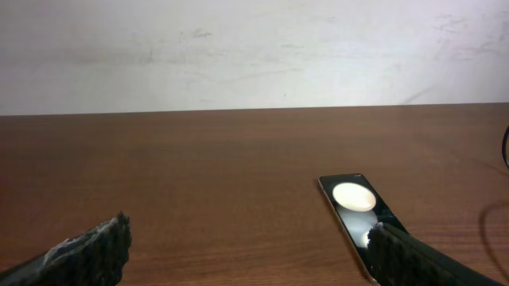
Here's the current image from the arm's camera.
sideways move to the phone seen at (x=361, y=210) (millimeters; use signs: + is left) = -135
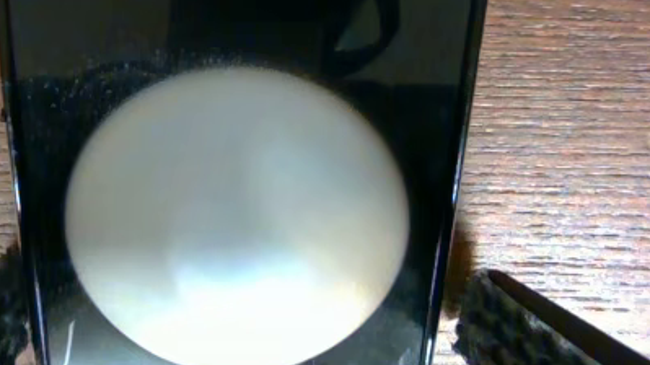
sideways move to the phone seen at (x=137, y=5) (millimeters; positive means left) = 16
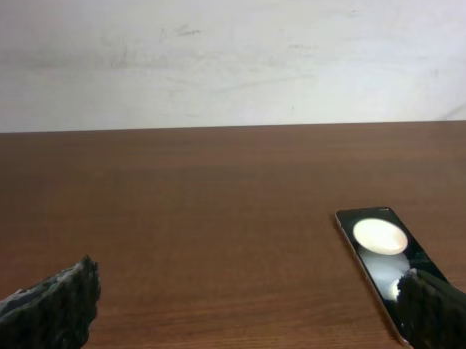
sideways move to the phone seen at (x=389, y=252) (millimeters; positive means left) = -136
